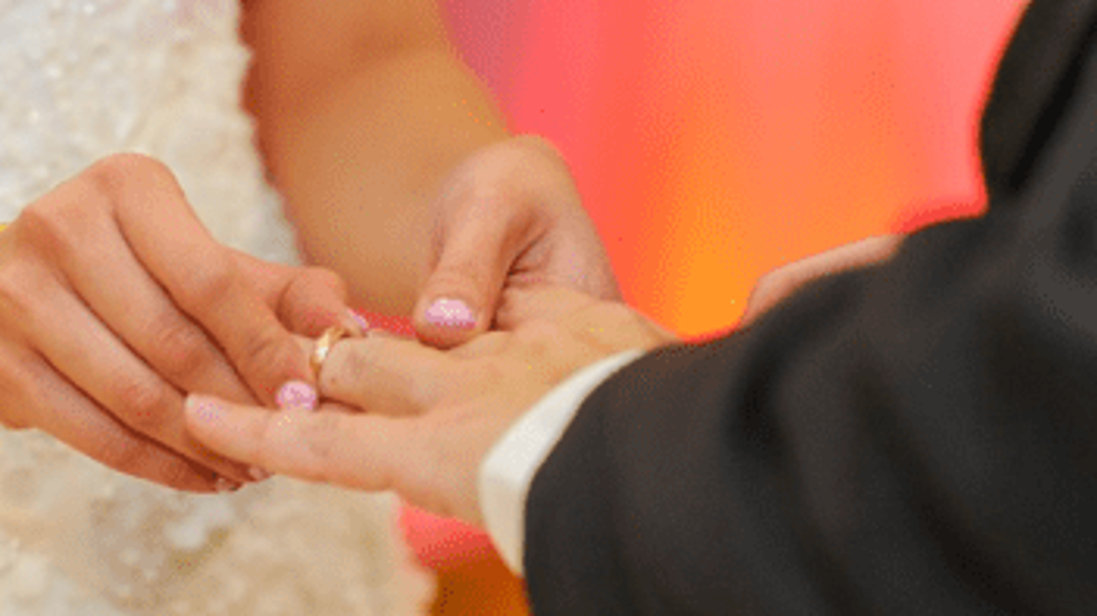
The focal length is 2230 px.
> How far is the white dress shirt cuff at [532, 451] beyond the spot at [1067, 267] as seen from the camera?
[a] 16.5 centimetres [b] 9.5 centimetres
b
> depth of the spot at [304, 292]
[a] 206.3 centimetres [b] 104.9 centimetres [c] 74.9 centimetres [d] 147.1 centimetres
c
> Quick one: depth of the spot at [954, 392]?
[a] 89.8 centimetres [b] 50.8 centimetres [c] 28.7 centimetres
b
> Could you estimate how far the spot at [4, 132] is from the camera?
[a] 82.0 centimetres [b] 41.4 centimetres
a
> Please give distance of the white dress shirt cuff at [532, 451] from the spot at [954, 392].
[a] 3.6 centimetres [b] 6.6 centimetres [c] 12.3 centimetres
c
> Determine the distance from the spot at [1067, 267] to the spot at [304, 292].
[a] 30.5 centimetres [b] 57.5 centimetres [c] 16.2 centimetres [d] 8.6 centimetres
a
